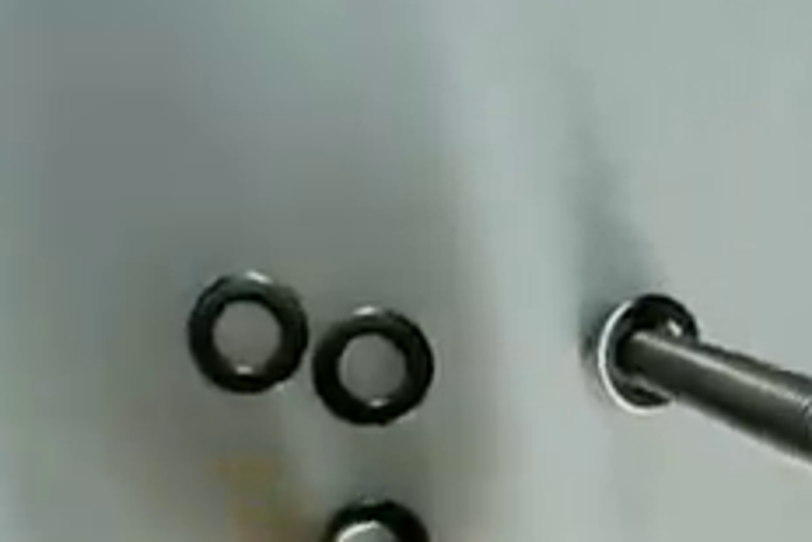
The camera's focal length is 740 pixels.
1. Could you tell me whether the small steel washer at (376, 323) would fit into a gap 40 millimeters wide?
Yes.
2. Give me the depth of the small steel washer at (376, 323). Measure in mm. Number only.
117
